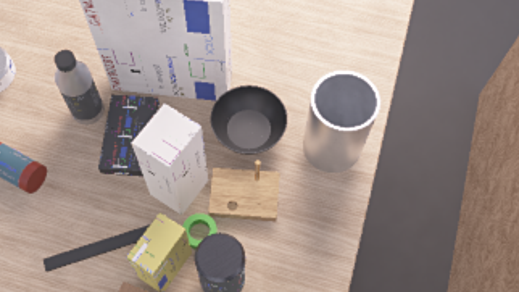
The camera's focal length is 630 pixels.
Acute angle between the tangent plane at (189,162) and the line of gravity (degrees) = 0
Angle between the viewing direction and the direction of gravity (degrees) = 26
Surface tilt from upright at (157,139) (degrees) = 90
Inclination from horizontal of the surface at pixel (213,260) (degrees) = 0
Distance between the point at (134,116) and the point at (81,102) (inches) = 3.5
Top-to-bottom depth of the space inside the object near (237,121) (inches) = 1.4
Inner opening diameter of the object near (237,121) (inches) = 4.6
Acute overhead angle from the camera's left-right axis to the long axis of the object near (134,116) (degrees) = 86
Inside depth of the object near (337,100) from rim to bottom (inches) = 5.6
